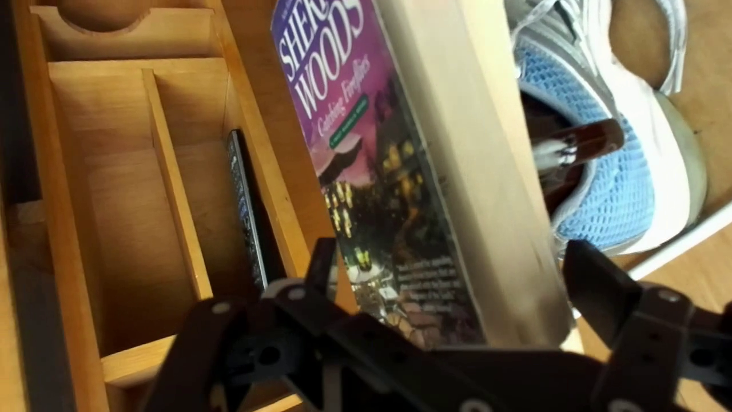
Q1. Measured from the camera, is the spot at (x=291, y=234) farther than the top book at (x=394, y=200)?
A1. yes

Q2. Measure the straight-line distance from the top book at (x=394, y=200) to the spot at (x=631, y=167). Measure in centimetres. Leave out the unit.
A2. 13.6

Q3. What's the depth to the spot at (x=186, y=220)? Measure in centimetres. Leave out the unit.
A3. 37.4

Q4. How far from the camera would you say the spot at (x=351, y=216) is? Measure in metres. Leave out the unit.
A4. 0.182

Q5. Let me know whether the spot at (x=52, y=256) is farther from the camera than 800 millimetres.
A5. no

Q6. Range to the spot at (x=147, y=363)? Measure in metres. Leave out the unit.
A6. 0.321

